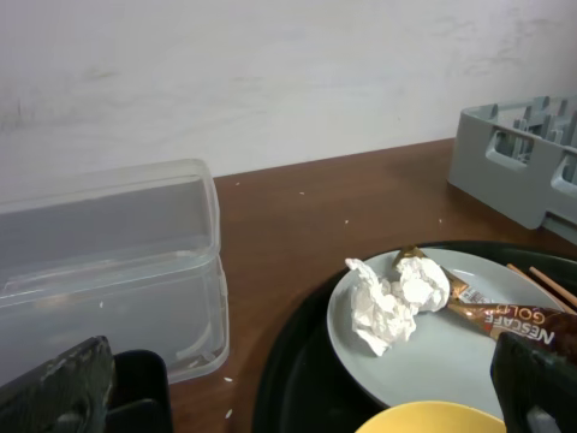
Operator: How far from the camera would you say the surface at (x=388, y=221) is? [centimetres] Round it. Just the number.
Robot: 49
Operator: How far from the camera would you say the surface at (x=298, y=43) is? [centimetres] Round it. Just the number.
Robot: 58
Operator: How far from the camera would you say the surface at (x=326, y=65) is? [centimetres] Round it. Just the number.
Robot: 61
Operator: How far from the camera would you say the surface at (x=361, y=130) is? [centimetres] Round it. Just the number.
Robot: 68
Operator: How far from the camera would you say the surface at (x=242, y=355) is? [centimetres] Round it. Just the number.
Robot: 32
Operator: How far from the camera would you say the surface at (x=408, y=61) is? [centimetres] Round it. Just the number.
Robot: 64
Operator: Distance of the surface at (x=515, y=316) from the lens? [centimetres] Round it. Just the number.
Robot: 29
